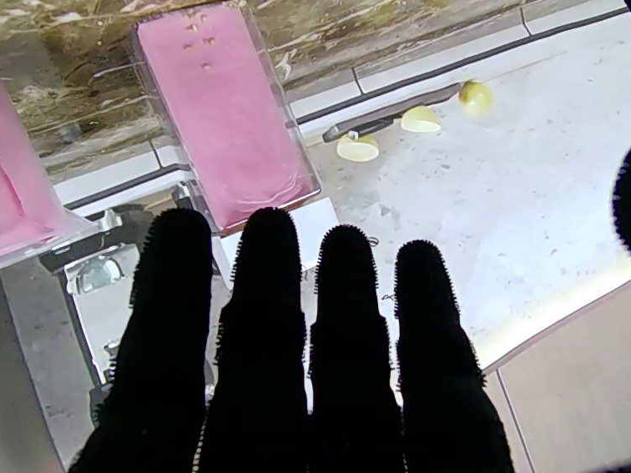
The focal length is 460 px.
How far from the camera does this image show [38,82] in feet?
0.786

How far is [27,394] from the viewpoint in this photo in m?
0.473

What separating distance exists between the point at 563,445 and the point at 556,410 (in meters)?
0.041

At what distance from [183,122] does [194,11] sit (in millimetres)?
52

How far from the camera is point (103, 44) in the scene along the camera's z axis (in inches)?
8.69

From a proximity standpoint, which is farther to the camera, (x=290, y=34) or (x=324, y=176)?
(x=324, y=176)

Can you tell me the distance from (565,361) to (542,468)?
0.121m

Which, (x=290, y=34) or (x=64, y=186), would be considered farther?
(x=64, y=186)

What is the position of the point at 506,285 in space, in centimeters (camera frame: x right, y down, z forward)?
(21.4, 5.5, 49.5)

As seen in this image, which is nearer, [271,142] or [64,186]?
[271,142]

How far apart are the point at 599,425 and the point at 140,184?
58.4cm

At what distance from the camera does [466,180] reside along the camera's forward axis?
0.508m

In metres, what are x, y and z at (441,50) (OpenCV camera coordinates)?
(0.152, -0.224, 0.529)

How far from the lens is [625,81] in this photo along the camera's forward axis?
1.743 feet

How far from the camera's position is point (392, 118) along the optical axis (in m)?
0.517

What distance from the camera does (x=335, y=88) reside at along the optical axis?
1.670 ft

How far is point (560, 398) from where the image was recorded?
500 millimetres

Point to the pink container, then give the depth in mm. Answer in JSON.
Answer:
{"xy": [227, 111], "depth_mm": 219}
